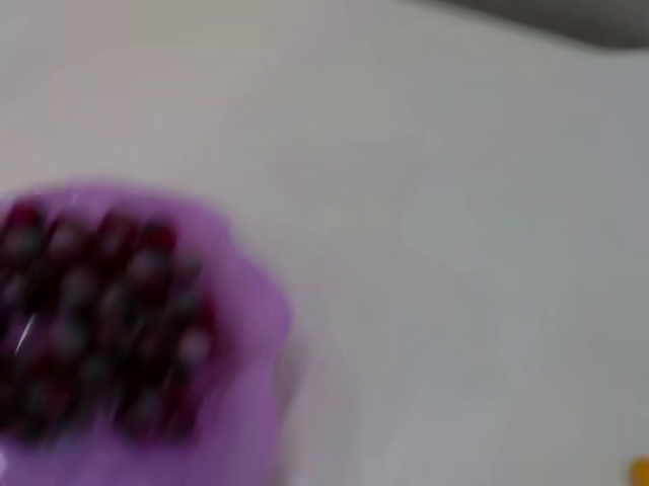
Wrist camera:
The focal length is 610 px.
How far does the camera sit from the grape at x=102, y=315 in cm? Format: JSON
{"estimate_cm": 29.5}
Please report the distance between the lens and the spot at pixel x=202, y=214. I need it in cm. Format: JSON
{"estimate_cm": 39.2}
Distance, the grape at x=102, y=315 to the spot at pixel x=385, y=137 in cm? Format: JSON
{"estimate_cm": 23.5}
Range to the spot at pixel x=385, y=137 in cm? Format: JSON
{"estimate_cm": 44.0}
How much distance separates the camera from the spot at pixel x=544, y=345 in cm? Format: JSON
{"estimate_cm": 33.9}
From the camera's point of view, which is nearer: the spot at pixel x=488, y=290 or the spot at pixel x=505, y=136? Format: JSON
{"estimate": "spot at pixel x=488, y=290"}
